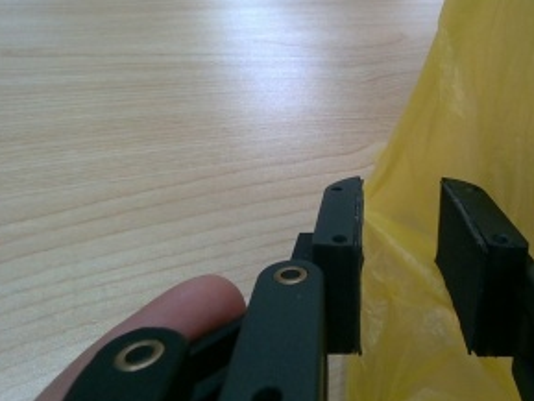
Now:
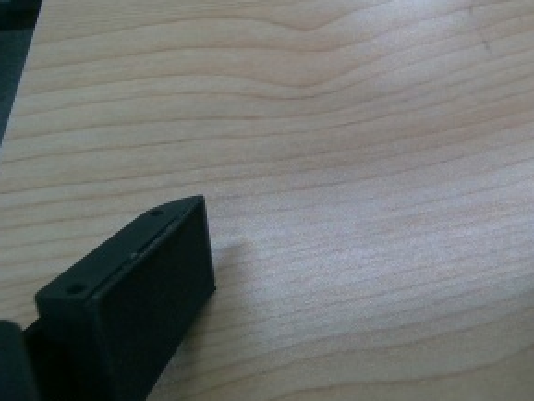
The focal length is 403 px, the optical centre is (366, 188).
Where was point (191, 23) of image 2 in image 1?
out of view
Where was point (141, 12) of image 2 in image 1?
out of view
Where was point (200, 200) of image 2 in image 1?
on the gripper
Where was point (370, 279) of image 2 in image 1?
out of view
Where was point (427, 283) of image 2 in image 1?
out of view
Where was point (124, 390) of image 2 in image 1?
on the gripper
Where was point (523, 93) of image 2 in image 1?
out of view
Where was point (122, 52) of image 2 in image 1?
out of view
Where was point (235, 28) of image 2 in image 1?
out of view
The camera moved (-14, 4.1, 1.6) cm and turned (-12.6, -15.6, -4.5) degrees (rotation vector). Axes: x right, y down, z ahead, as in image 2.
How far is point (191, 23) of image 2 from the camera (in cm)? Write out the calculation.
In image 1: out of view, so can't triangulate
Depth by eye ≈ 13.7 cm
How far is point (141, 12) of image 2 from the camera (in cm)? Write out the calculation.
In image 1: out of view, so can't triangulate
Depth by eye ≈ 13.9 cm
